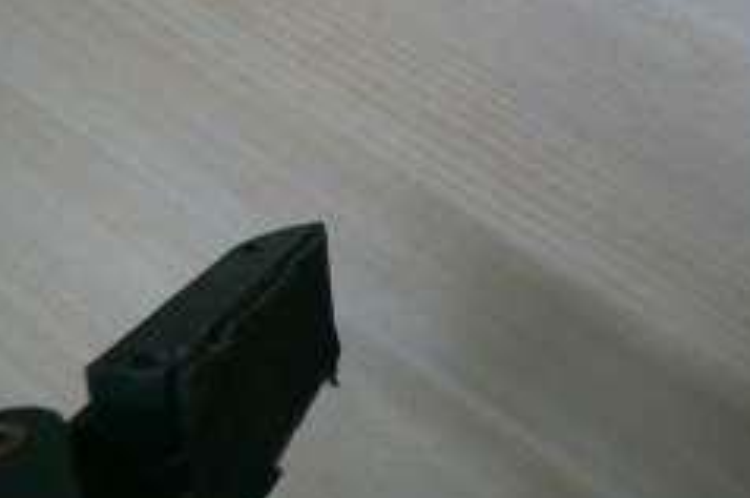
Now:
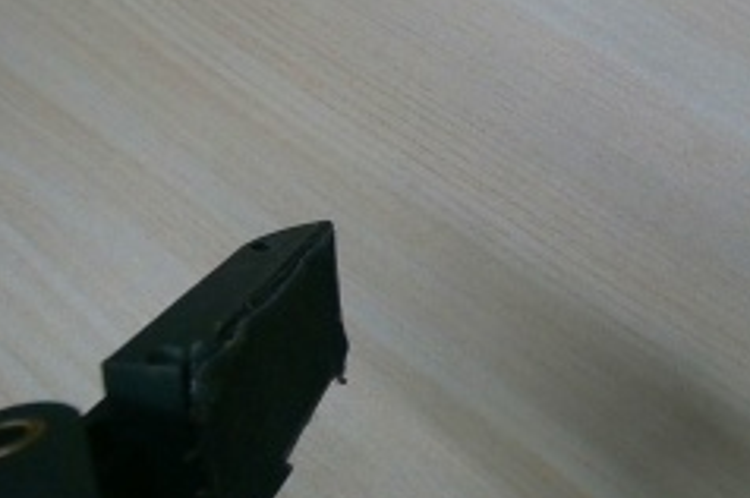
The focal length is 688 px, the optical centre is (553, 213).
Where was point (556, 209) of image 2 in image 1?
[532, 149]
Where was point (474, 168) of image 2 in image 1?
[434, 105]
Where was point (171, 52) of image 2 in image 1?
out of view
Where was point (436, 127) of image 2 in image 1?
[388, 58]
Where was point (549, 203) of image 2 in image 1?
[524, 142]
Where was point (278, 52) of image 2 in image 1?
out of view
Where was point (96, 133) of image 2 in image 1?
[5, 86]
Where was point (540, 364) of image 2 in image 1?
[519, 332]
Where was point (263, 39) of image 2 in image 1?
out of view
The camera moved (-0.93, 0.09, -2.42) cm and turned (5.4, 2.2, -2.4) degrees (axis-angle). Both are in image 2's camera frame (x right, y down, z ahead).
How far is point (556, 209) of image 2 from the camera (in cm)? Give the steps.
In image 1: (532, 149)
Lens distortion: small
Corrected for the turn = (532, 149) rotated by (-5.4, -2.2, 2.4) degrees = (507, 213)
Parallax in x = 507 − 556 = -49 px
Pixels from centre = 507 − 553 = -46 px
Depth = (focal length × move right − pixels from centre × move ahead) / parallax = (688 × (-0.93) − (-46) × (-2.42)) / (-49) = (-639.84 − 111.32) / (-49) = -751.16 / (-49) = 15.3 cm
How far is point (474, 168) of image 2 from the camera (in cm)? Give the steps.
In image 1: (434, 105)
Lens distortion: small
Corrected for the turn = (434, 105) rotated by (-5.4, -2.2, 2.4) degrees = (411, 165)
Parallax in x = 411 − 474 = -63 px
Pixels from centre = 411 − 553 = -142 px
Depth = (focal length × move right − pixels from centre × move ahead) / parallax = (688 × (-0.93) − (-142) × (-2.42)) / (-63) = (-639.84 − 343.64) / (-63) = -983.48 / (-63) = 15.6 cm
